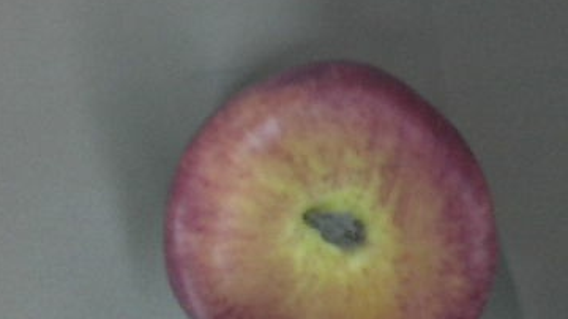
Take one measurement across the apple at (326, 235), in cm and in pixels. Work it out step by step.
True size ≈ 6.5 cm
Opposite edges: (183, 307), (475, 161)
Size in the image = sqrt((475 - 183)^2 + (307 - 161)^2) = 326 px
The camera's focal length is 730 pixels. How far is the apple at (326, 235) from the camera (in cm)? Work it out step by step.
Depth = focal length * true size / size in the image = 730 * 6.5 / 326 = 14.6 cm
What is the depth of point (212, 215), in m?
0.14
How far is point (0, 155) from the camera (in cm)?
20.8
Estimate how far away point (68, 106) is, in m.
0.21
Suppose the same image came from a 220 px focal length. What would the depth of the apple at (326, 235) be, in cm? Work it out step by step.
Depth = focal length * true size / size in the image = 220 * 6.5 / 326 = 4.4 cm
